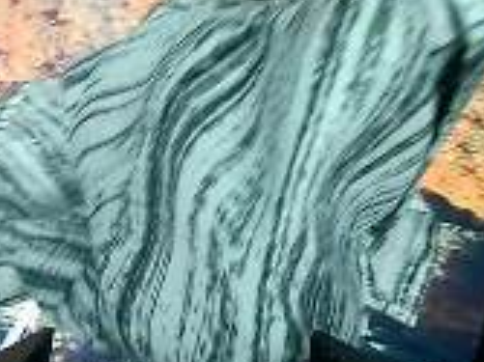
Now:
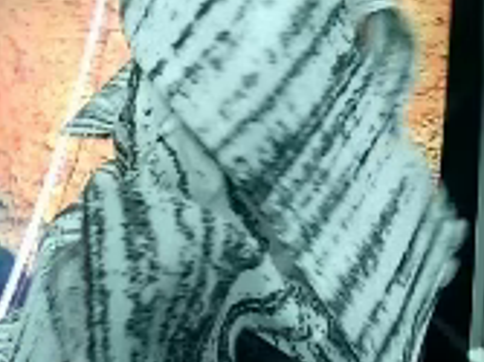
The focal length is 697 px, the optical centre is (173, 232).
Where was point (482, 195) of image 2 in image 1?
out of view
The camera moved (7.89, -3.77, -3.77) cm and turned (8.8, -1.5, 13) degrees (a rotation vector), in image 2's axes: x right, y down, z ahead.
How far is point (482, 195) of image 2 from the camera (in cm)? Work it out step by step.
Match in image 1: out of view, so can't triangulate
Estimated depth ≈ 59.3 cm
